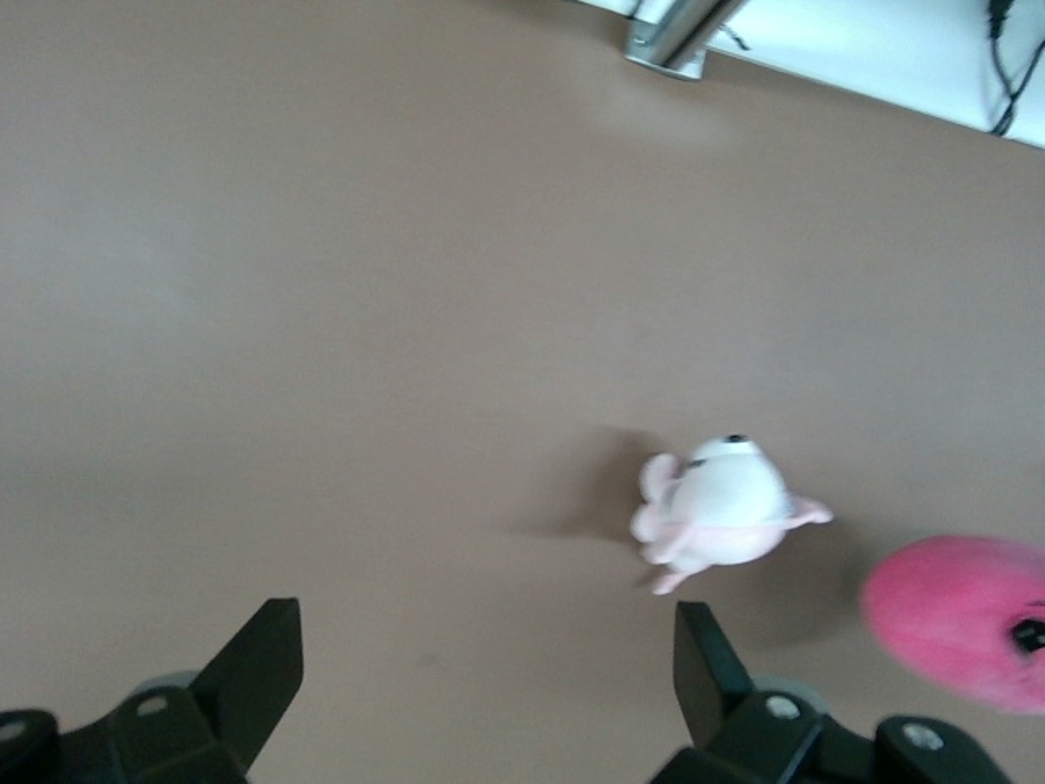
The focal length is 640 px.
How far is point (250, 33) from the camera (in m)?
0.580
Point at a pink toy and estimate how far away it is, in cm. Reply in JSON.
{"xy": [724, 510], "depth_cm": 52.6}
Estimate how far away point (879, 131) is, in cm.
70.5
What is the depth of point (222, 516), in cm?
60.3
